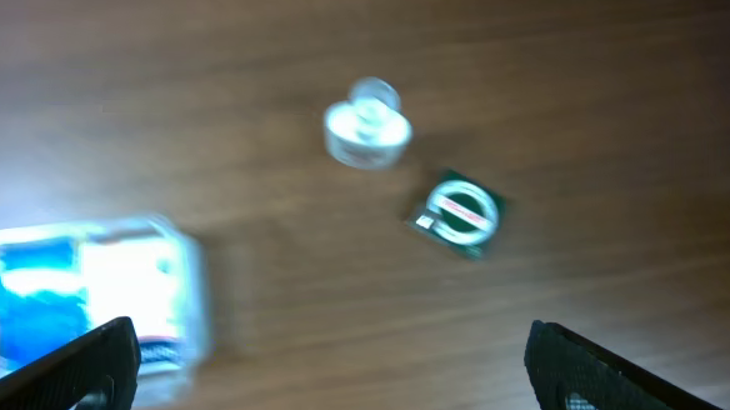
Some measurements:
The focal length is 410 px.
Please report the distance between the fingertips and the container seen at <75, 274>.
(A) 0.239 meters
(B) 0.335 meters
B
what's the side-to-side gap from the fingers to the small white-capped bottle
0.016 meters right
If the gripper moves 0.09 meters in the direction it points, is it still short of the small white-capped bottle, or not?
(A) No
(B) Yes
B
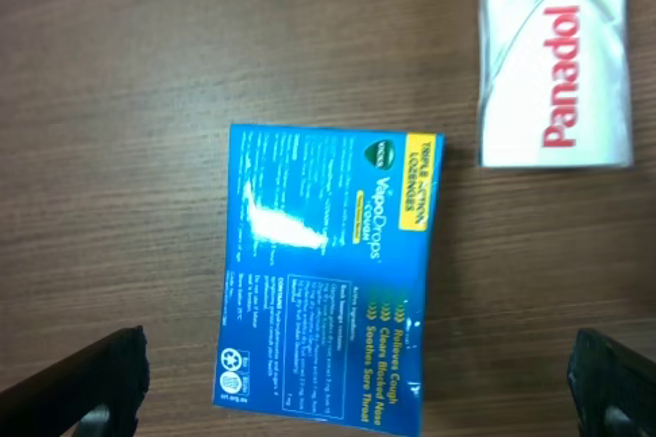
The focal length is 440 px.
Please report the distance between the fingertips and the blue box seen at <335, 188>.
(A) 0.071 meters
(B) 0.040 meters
A
